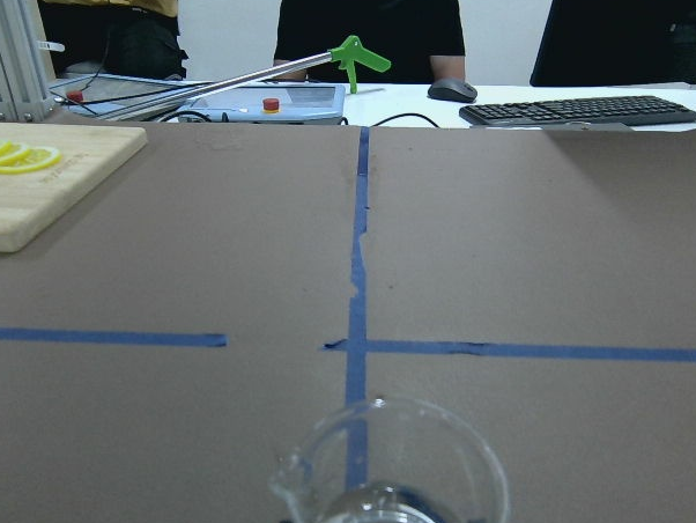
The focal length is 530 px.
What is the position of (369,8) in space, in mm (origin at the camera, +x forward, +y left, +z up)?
(1352, -54, 641)

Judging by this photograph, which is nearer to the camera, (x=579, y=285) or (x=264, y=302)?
(x=264, y=302)

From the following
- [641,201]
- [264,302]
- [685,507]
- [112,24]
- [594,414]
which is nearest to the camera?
[685,507]

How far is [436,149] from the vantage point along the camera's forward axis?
0.57 m

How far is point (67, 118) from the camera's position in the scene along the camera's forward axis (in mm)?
616

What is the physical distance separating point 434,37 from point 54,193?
3.872ft

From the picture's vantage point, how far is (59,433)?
23.7 centimetres

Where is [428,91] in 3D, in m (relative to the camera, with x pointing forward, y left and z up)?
(1.175, -0.176, 0.372)

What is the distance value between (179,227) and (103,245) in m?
0.06

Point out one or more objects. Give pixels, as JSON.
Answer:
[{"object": "beaker", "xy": [393, 481]}]

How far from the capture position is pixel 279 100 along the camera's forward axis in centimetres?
102.0

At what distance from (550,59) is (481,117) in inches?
13.38

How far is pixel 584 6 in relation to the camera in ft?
2.02

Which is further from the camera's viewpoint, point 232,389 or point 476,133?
point 476,133

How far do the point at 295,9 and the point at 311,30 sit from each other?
2.59 inches

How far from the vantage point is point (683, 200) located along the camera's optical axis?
0.47 meters

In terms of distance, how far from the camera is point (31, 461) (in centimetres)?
22.4

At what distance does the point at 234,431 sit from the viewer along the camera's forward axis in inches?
9.45
